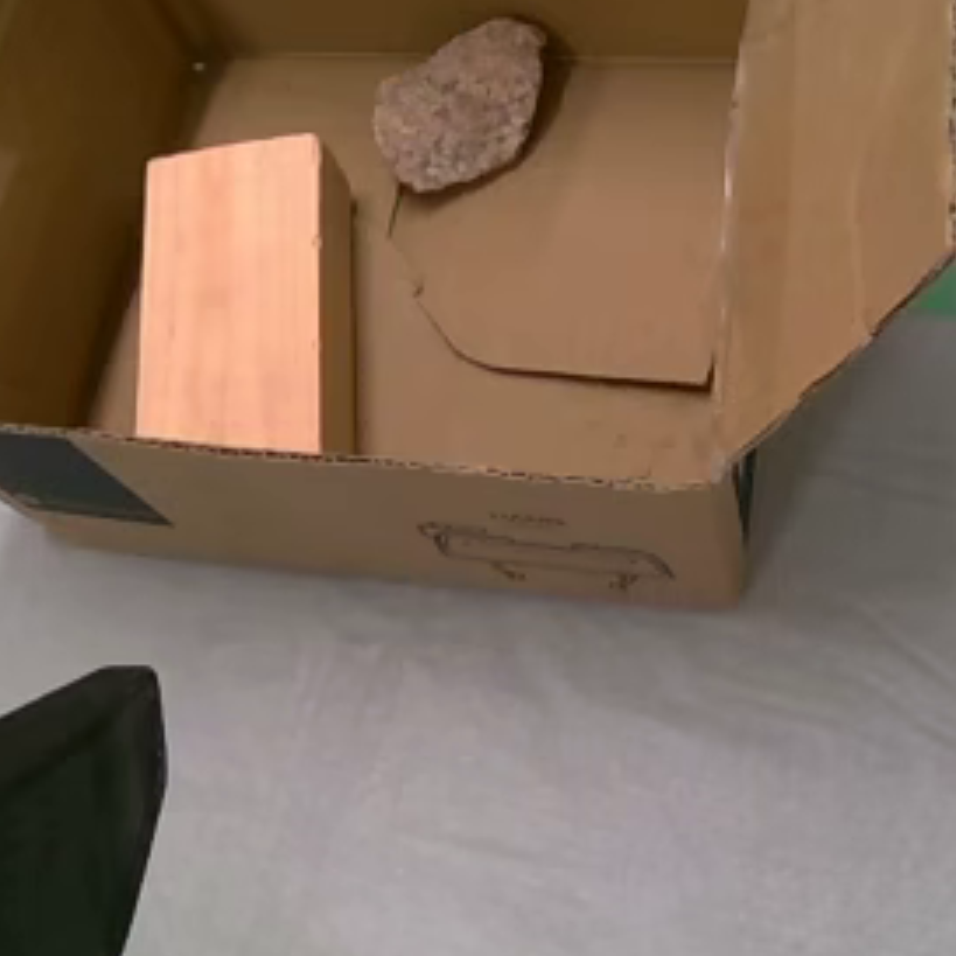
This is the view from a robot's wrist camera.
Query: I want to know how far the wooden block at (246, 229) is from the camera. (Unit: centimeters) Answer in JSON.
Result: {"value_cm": 42.2}
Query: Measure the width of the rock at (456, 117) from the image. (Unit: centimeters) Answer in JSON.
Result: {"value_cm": 6.0}
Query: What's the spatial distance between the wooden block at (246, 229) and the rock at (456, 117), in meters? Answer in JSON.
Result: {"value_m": 0.081}
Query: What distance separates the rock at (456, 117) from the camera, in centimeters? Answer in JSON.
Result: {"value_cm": 44.9}
